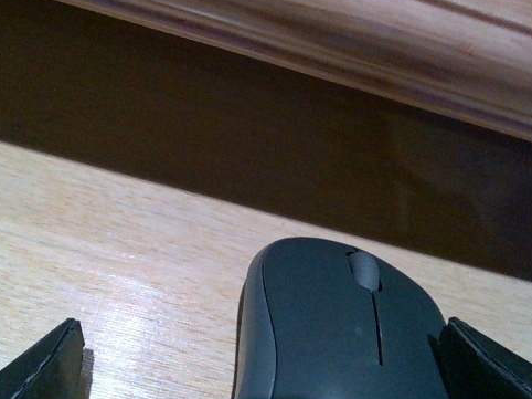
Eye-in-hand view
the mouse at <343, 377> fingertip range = 0.02 m.
